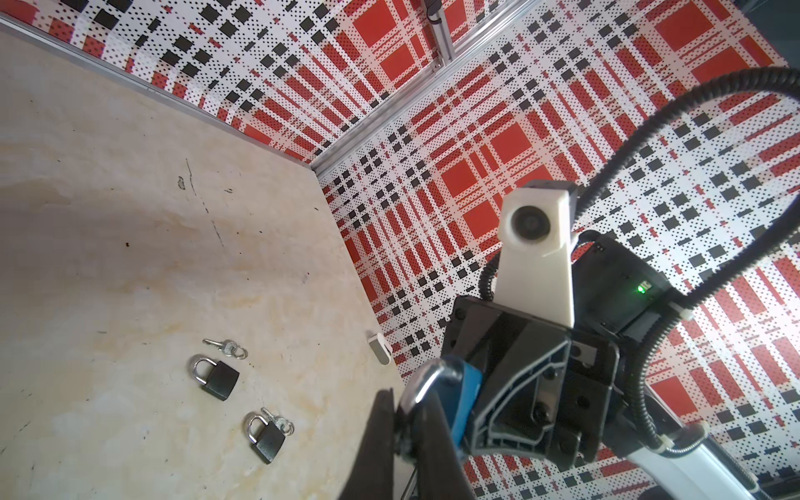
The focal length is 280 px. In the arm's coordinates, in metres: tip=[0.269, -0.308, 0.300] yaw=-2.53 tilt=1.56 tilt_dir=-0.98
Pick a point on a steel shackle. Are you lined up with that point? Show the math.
Steel shackle: at (426, 380)
Where the gripper would land if lowered straight down: (403, 410)
Error right in the picture ≈ -0.007 m, after correcting for the viewing angle (in raw pixels, the point is right of the landing spot)
Error up in the picture ≈ 0.000 m
Picture right, in the arm's axes = (cos(yaw), sin(yaw)) = (cos(-2.53), sin(-2.53)) = (-0.819, -0.574)
Picture up, in the arm's axes = (-sin(yaw), cos(yaw)) = (0.574, -0.819)
Move = error right * picture right + error up * picture up = -0.007 * (-0.819, -0.574) + 0.000 * (0.574, -0.819) = (0.006, 0.004) m
Target = tip + move = (0.269, -0.308) + (0.006, 0.004) = (0.275, -0.304) m
Length of the move = sqrt(0.006^2 + 0.004^2) = 0.007 m
Lined up (within 0.02 m)? 0.007 < 0.02, so yes
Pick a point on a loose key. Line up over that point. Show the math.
Loose key: at (225, 346)
Where the gripper would land if lowered straight down: (403, 410)
Error right in the picture ≈ 0.014 m, after correcting for the viewing angle (in raw pixels, the point is left of the landing spot)
Error up in the picture ≈ 0.200 m
Picture right, in the arm's axes = (cos(yaw), sin(yaw)) = (cos(-2.53), sin(-2.53)) = (-0.819, -0.574)
Picture up, in the arm's axes = (-sin(yaw), cos(yaw)) = (0.574, -0.819)
Move = error right * picture right + error up * picture up = 0.014 * (-0.819, -0.574) + 0.200 * (0.574, -0.819) = (0.103, -0.172) m
Target = tip + move = (0.269, -0.308) + (0.103, -0.172) = (0.372, -0.480) m
Length of the move = sqrt(0.103^2 + (-0.172)^2) = 0.200 m
Lined up to begin with (within 0.02 m)? 0.200 >= 0.02, so no
